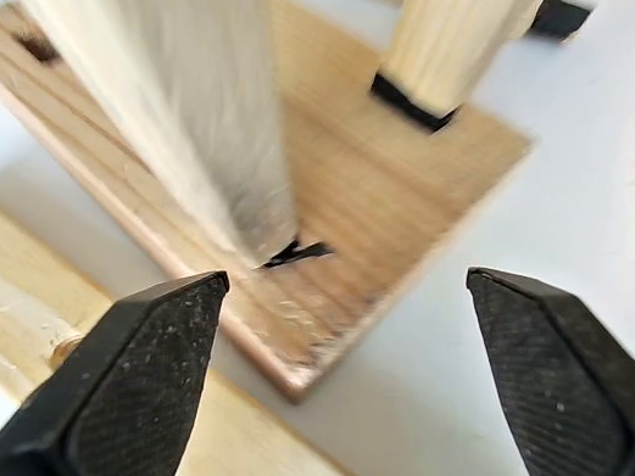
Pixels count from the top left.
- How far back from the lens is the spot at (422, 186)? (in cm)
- It's about 15.0 cm away.
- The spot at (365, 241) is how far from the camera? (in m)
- The spot at (365, 241) sits about 0.134 m away.
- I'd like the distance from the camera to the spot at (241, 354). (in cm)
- It's 12.8 cm away.
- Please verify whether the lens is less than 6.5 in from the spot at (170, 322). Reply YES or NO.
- YES
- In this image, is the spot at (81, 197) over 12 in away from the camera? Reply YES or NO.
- NO
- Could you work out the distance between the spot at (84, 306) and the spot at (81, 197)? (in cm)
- About 6.9 cm apart.
